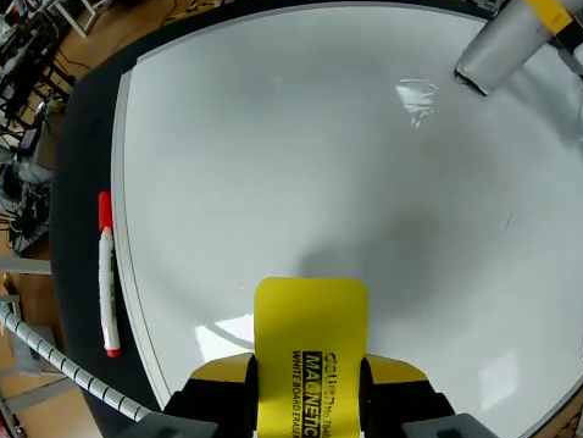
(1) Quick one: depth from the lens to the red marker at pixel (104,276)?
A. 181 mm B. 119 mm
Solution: A.
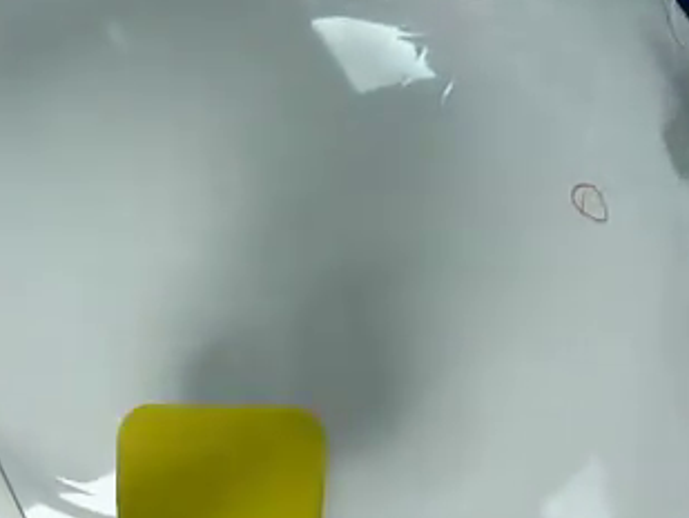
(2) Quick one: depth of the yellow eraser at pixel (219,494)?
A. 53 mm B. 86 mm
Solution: B.
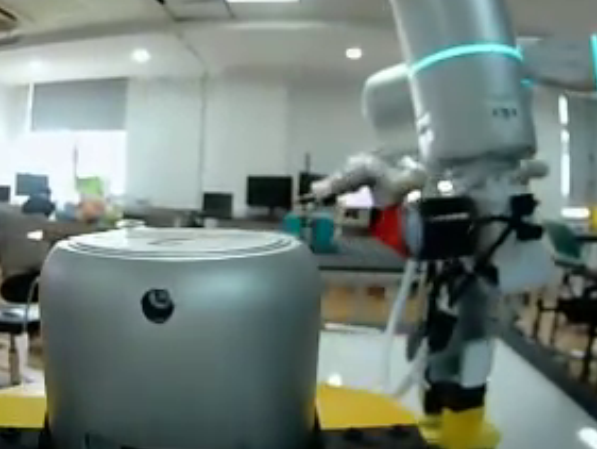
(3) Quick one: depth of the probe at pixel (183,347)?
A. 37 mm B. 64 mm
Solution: B.
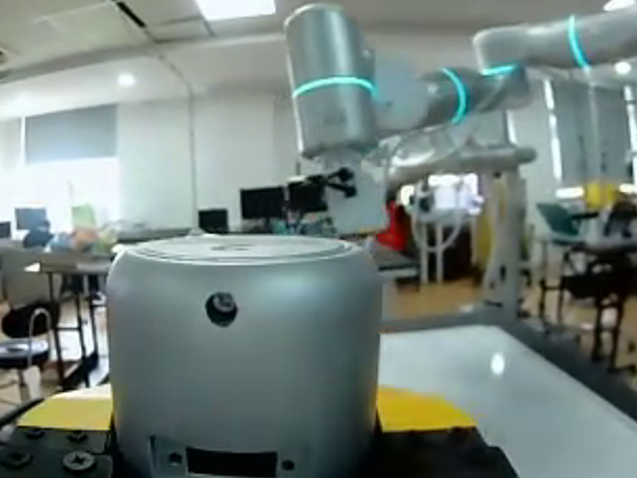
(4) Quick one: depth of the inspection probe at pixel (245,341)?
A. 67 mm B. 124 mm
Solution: A.
